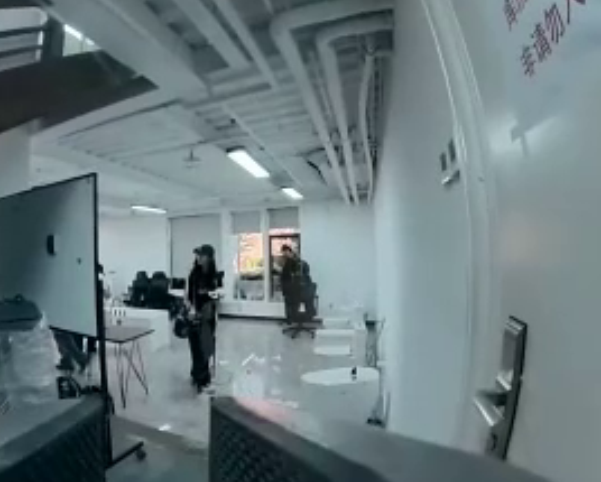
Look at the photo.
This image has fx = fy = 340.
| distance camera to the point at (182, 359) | 4.28 m. |
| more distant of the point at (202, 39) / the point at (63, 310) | The point at (202, 39). |
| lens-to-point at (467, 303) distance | 0.87 m. |
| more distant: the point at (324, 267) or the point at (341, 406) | The point at (324, 267). |
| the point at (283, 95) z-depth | 2.66 m. |
